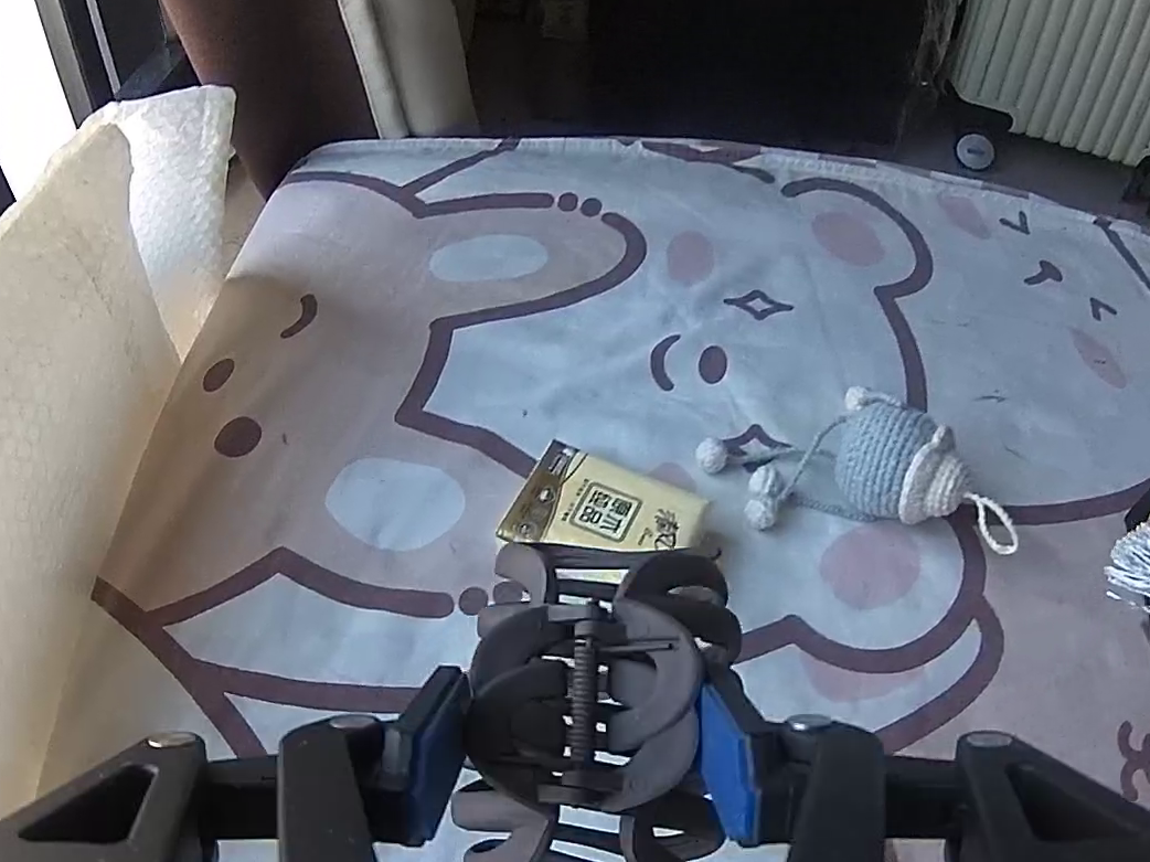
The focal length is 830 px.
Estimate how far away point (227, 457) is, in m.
0.38
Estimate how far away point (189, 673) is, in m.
0.32
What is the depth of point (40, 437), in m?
0.28
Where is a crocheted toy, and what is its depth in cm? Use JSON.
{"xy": [900, 469], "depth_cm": 32.5}
